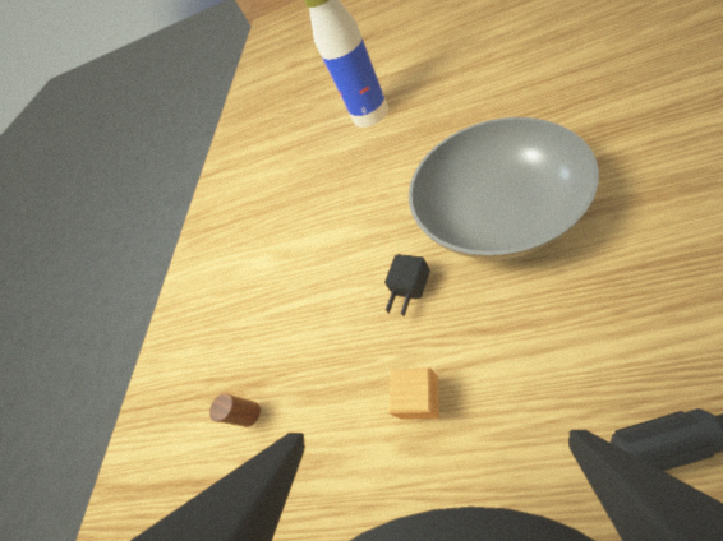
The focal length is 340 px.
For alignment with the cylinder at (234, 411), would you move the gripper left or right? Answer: Left.
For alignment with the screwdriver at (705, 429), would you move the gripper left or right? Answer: Right.
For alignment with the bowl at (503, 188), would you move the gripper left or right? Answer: Right.
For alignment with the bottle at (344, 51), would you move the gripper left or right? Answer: Left.
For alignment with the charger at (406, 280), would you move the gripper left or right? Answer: Left.
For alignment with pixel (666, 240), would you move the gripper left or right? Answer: Right.
